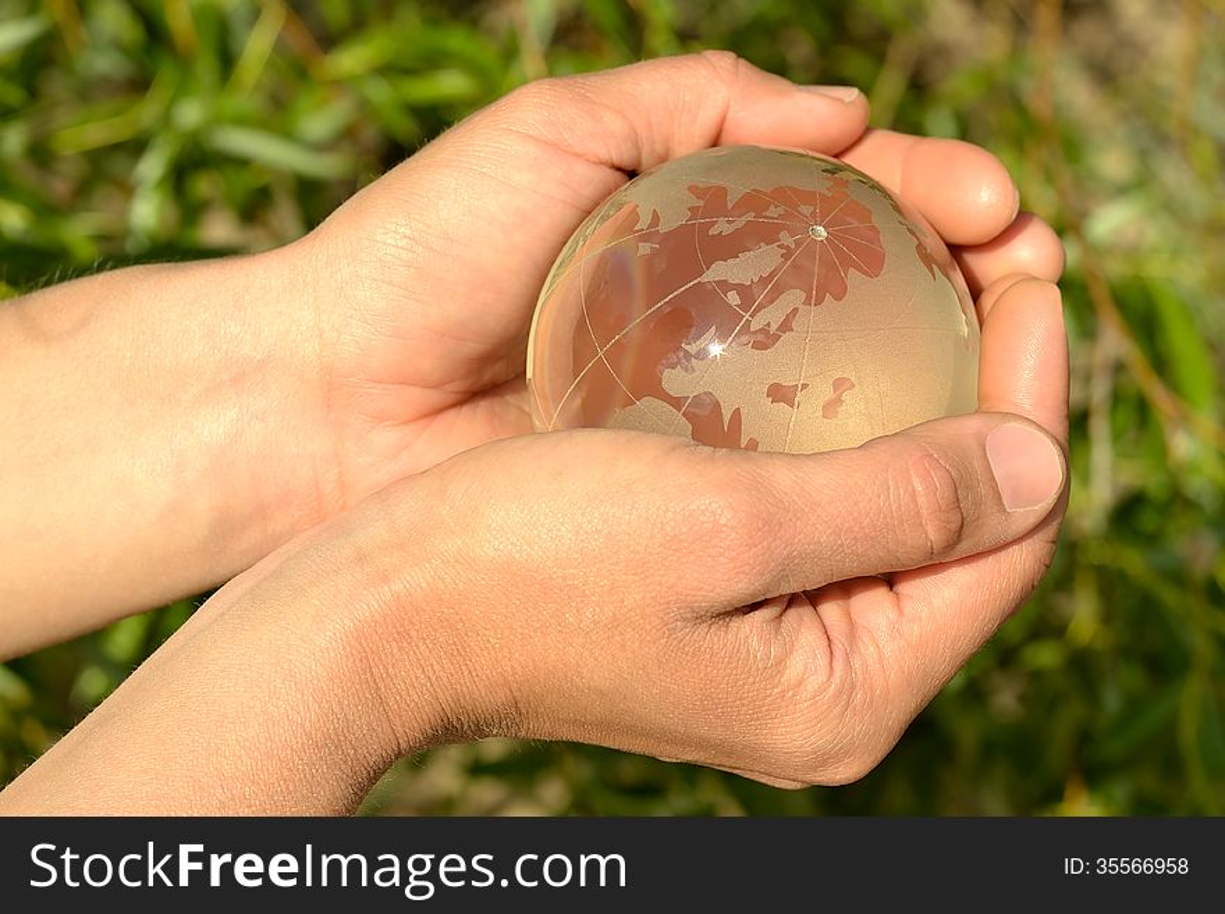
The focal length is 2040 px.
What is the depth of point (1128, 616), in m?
0.661
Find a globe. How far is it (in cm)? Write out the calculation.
Position in the image: (753, 309)
Edge pixels: (536, 309), (970, 309)
Apparent size = 970 - 536 = 434 px
Real size ~ 9.8 cm
Distance from the camera = focal length * real size / apparent size = 2040 * 9.8 / 434 = 46.1 cm
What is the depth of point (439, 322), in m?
0.537
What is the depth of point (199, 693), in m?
0.443
